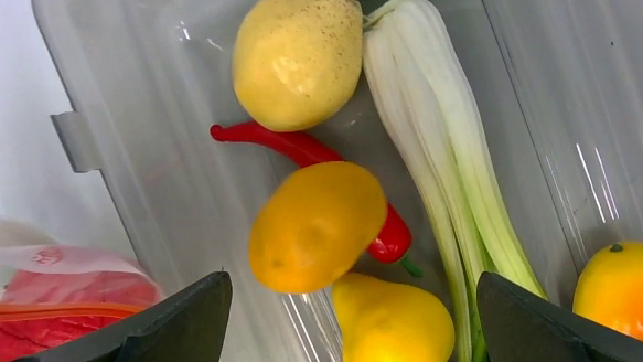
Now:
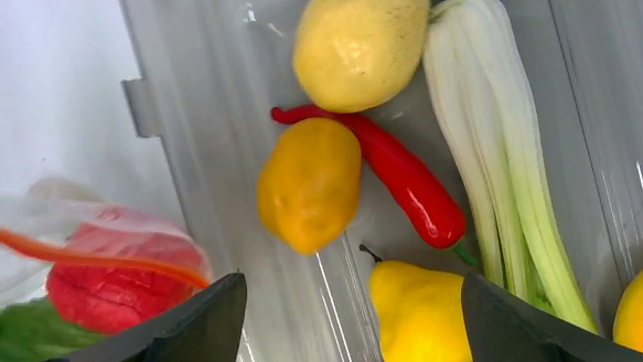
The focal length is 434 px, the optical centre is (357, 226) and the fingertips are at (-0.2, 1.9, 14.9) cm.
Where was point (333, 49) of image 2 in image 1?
[274, 74]
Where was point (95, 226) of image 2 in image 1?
[34, 273]
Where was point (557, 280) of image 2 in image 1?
[515, 274]
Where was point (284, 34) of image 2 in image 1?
[223, 48]
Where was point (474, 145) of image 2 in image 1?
[422, 148]
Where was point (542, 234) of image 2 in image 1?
[496, 229]
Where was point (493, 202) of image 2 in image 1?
[446, 203]
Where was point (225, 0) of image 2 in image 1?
[157, 20]
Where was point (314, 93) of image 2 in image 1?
[258, 115]
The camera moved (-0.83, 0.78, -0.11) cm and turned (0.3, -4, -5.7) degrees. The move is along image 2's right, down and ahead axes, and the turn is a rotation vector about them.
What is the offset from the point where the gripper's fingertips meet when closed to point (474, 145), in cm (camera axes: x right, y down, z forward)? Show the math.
Match in image 1: (422, 148)
Lens distortion: small
With the camera's turn undone = (422, 148) rotated by (-0.3, 4, 5.7) degrees = (461, 158)
Shift in x = 461 - 474 = -13 px
Pixels from centre = 461 - 357 = 104 px
Depth = (focal length * move right - pixels from centre * move ahead) / shift = (434 * (-0.83) - 104 * (-0.11)) / (-13) = (-360.22 - (-11.44)) / (-13) = -348.78 / (-13) = 26.8 cm
Right of the camera = (x - centre x) * depth / focal length = (474 - 357) * 26.8 / 434 = 7.2 cm
Down from the camera = (y - centre y) * depth / focal length = (145 - 226) * 26.8 / 434 = -5.0 cm
Offset = (right, down, depth) - fingertips = (7.2, -5.0, 26.8) - (-0.2, 1.9, 14.9) = (7.4, -6.9, 11.9) cm
Between the fingers? no
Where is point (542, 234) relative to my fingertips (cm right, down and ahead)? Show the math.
Match in image 1: (496, 229)
Lens distortion: small
With the camera's turn undone = (496, 229) rotated by (-0.3, 4, 5.7) degrees = (529, 247)
Shift in x = 529 - 542 = -13 px
Pixels from centre = 529 - 357 = 172 px
Depth = (focal length * move right - pixels from centre * move ahead) / shift = (434 * (-0.83) - 172 * (-0.11)) / (-13) = (-360.22 - (-18.92)) / (-13) = -341.3 / (-13) = 26.3 cm
Right of the camera = (x - centre x) * depth / focal length = (542 - 357) * 26.3 / 434 = 11.2 cm
Down from the camera = (y - centre y) * depth / focal length = (234 - 226) * 26.3 / 434 = 0.5 cm
Offset = (right, down, depth) - fingertips = (11.2, 0.5, 26.3) - (-0.2, 1.9, 14.9) = (11.4, -1.4, 11.4) cm
Between the fingers? no
